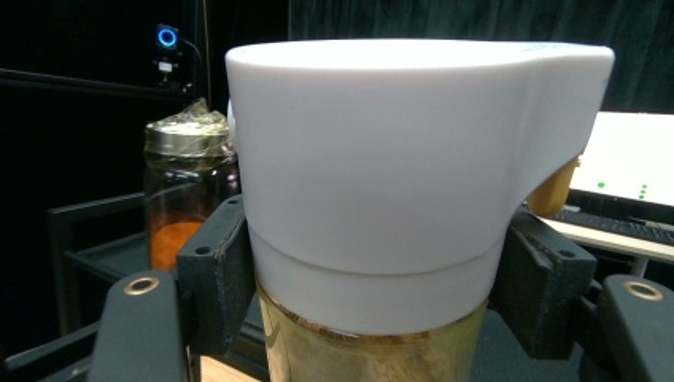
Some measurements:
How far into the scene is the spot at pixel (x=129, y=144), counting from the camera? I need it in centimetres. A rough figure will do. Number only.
112

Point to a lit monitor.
(x=631, y=164)

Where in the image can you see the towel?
not in frame

